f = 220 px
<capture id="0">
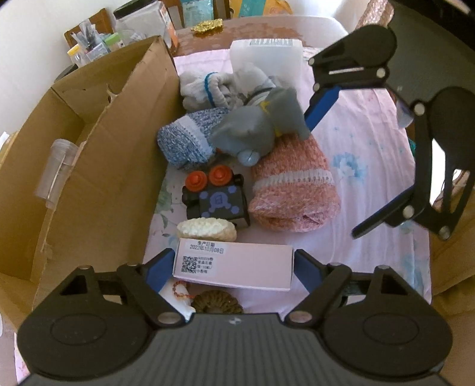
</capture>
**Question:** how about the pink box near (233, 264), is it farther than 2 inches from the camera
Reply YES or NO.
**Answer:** YES.

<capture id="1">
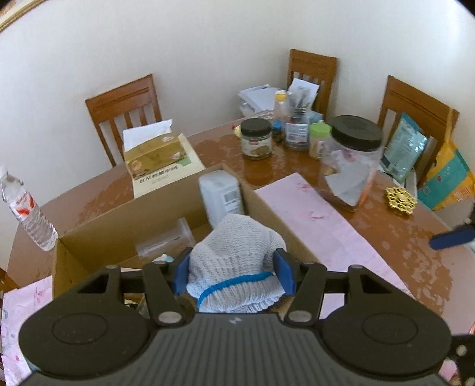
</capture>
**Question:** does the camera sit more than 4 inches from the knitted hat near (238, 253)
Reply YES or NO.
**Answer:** YES.

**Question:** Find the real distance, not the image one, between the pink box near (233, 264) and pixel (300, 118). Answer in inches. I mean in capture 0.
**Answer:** 4.6 inches.

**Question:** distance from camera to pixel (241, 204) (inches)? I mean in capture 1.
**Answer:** 11.6 inches.

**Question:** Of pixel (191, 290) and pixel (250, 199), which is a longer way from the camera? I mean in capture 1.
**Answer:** Pixel (250, 199).

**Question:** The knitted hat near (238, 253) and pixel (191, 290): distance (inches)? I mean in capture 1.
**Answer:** 1.5 inches.

